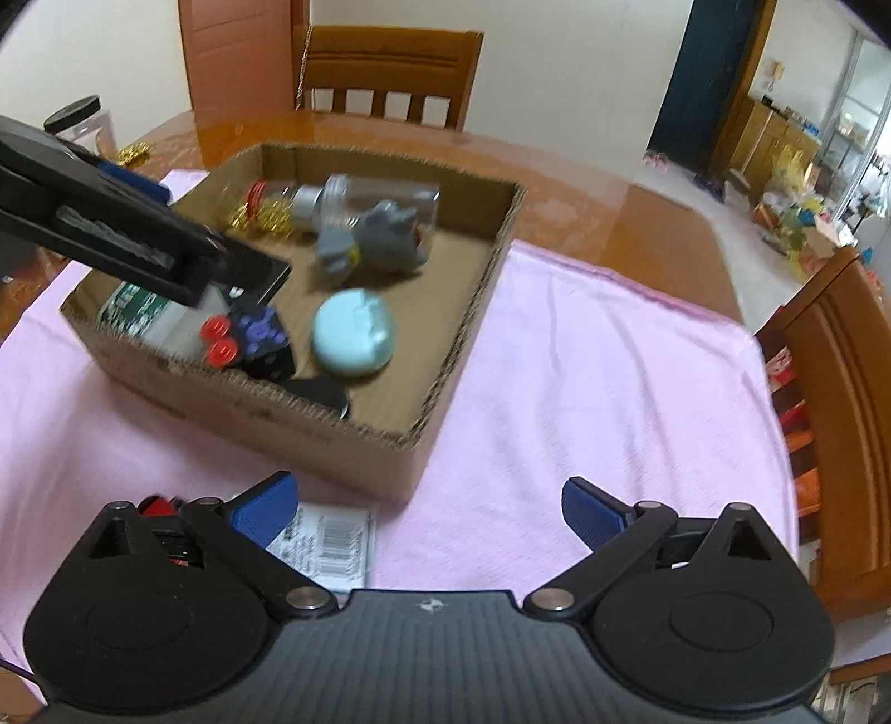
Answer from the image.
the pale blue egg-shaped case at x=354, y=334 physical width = 5.2 cm
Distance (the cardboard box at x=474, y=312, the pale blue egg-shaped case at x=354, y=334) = 7.3 cm
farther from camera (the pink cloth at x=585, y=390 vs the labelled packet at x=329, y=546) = The pink cloth
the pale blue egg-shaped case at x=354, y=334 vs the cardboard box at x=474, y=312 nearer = The cardboard box
